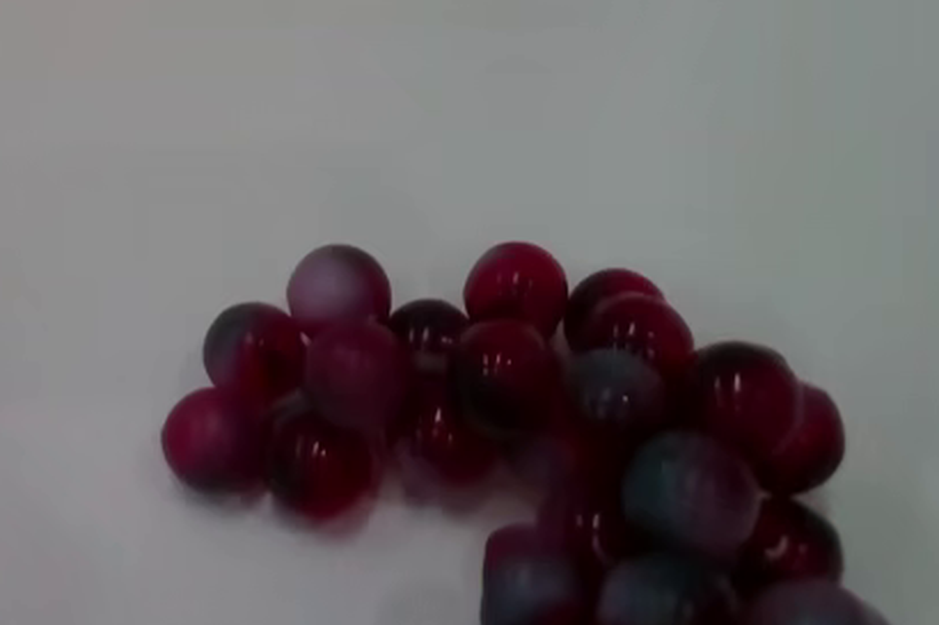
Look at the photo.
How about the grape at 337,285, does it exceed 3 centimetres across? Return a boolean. false
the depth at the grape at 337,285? The grape at 337,285 sits about 245 millimetres away.
